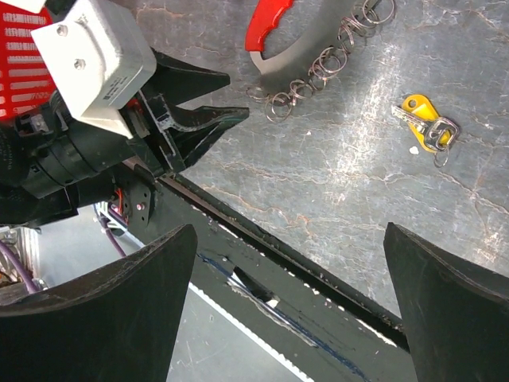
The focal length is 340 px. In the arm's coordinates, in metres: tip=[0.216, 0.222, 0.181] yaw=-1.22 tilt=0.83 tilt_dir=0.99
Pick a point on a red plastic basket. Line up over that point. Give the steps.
Red plastic basket: at (5, 83)
Where the gripper would land: (400, 169)
Gap right in the image ≈ -0.417 m
Gap up in the image ≈ 0.080 m
Image right, in the arm's axes = (cos(yaw), sin(yaw)) = (cos(-1.22), sin(-1.22)) = (0.344, -0.939)
Image up, in the arm's axes = (-sin(yaw), cos(yaw)) = (0.939, 0.344)
Move = gap right × image right + gap up × image up = -0.417 × (0.344, -0.939) + 0.080 × (0.939, 0.344) = (-0.068, 0.419) m
New position = tip + move = (0.216, 0.222) + (-0.068, 0.419) = (0.148, 0.641) m
Distance to move = √((-0.068)² + 0.419²) = 0.424 m
Lined up before moving (within 0.02 m)? 0.424 ≥ 0.02, so no
